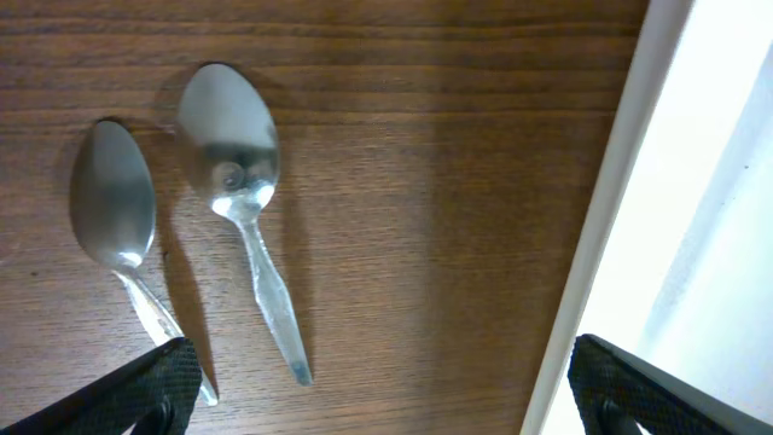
If the spoon at (111, 192) should be pushed away from the handle at (272, 295), do the fingers go on its left or right side in the camera image?
[A] left
[B] right
B
Would the horizontal pixel coordinate of the centre be smaller than that of the spoon at (111, 192)?
[A] yes
[B] no
B
